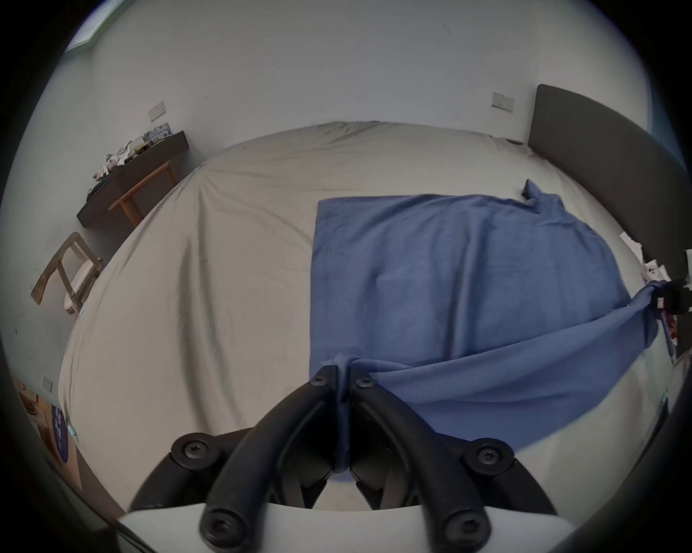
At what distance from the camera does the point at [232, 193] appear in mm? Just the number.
436
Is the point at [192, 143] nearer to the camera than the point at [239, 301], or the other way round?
point at [239, 301]
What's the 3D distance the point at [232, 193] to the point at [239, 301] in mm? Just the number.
356
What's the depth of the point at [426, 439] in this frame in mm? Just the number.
48
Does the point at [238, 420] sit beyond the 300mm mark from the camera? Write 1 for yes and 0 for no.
0
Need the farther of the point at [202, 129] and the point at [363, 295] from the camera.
point at [202, 129]
